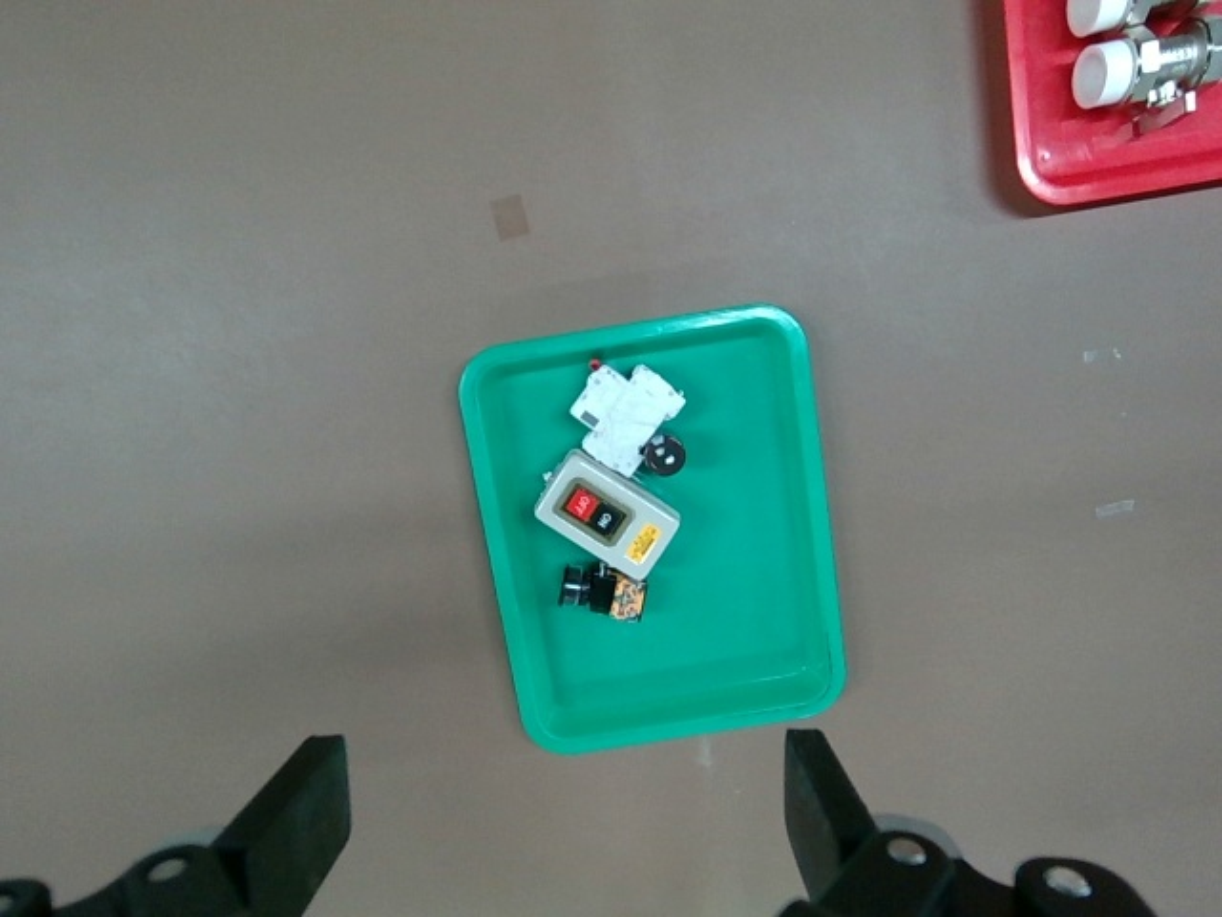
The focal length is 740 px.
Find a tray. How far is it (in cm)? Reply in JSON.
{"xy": [736, 644], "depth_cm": 61.5}
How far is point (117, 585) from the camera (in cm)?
60.2
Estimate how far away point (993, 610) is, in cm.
61.4
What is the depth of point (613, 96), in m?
0.546
